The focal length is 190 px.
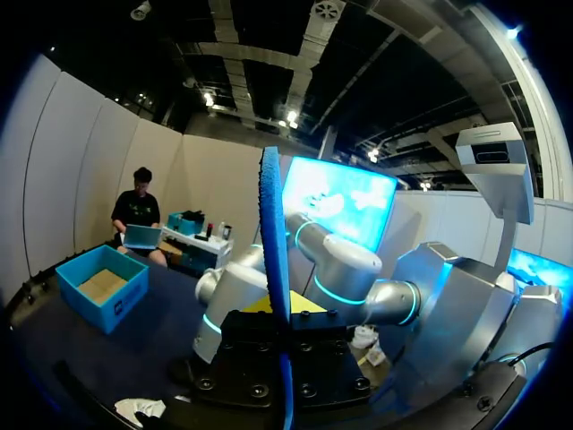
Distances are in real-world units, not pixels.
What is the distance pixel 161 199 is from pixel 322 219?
7.863 ft

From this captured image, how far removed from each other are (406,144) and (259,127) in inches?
188.45

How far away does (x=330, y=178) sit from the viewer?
1661 millimetres

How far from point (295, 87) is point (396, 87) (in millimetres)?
2283

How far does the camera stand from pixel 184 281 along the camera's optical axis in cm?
92.7

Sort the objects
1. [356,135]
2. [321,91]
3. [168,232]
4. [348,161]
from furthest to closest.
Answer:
[348,161], [356,135], [321,91], [168,232]

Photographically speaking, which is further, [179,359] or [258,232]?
[258,232]

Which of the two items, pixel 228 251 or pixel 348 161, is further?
pixel 348 161

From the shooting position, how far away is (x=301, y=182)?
1.819m

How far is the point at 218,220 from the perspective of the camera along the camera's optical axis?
7.856 feet

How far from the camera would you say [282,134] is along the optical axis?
592.8 cm

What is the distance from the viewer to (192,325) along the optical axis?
0.633 metres

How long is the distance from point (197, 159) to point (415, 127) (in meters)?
5.000

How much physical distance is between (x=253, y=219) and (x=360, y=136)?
14.930ft

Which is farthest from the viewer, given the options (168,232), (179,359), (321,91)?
(321,91)

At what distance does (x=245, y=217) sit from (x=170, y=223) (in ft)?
3.096

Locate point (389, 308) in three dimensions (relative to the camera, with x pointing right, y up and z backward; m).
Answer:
(0.241, -0.206, -0.357)

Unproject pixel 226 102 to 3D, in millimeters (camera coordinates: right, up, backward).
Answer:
(-1883, 3799, -5103)

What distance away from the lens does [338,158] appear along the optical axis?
6033 millimetres

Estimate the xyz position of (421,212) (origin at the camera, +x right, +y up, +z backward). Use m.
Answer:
(2.200, 0.110, -2.486)

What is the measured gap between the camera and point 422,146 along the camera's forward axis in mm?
4152

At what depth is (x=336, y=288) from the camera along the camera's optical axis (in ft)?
1.067

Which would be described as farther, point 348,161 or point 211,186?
point 348,161
